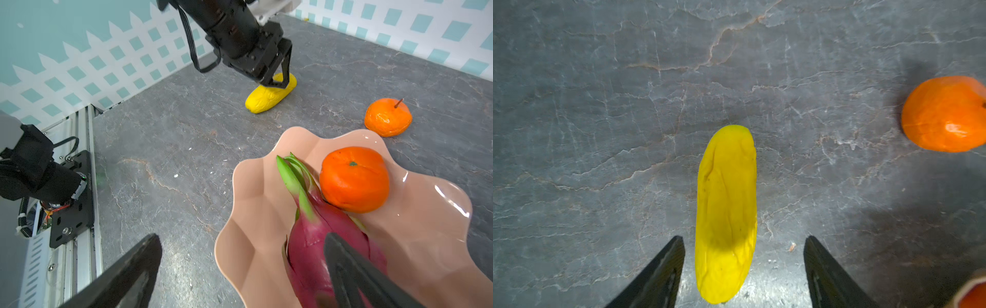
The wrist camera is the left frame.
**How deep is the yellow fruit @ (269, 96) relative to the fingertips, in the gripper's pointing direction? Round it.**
29 centimetres

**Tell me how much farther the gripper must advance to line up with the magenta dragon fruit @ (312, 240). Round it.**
4 centimetres

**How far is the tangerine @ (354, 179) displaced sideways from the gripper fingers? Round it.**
right by 12 centimetres

